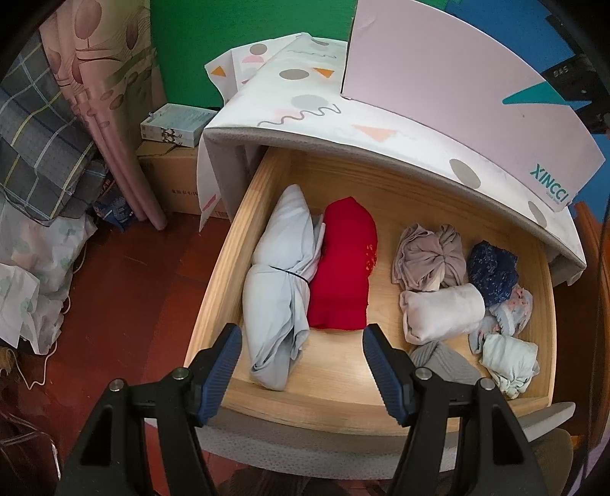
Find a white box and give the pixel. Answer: 457,95
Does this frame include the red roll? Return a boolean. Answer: true
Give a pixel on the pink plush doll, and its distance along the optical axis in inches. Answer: No pink plush doll in view, so I can't say.
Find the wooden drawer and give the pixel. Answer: 212,294
